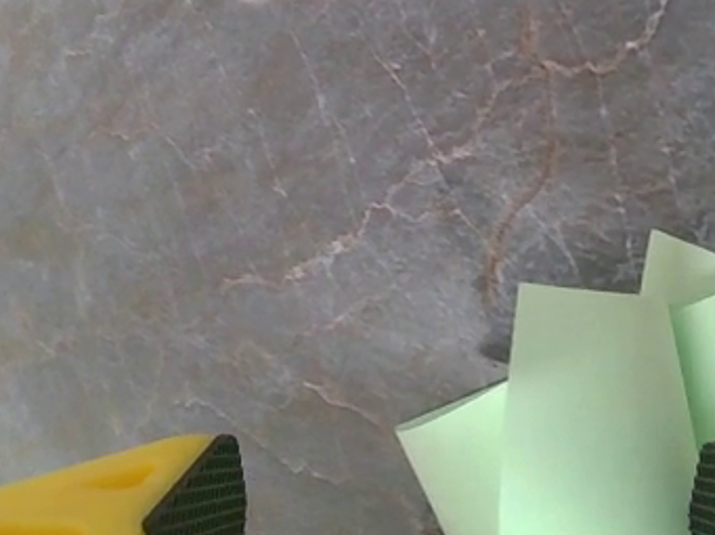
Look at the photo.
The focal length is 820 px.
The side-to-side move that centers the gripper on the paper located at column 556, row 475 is 0.4 in to the right.
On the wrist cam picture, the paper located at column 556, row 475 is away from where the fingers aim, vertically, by 0.2 in down.
